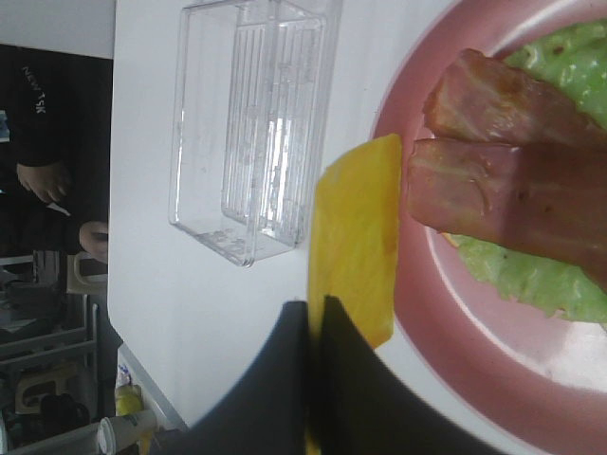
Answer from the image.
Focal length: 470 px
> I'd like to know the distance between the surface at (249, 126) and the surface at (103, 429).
450 mm
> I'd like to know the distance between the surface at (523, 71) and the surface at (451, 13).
49 mm
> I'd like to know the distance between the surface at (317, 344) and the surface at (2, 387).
3681 mm
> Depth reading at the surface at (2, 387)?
3043 mm
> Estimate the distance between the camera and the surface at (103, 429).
607 mm
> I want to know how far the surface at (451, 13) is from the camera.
231 mm
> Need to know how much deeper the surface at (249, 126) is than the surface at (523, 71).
209 mm
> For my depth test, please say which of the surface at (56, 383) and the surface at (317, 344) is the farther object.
the surface at (56, 383)
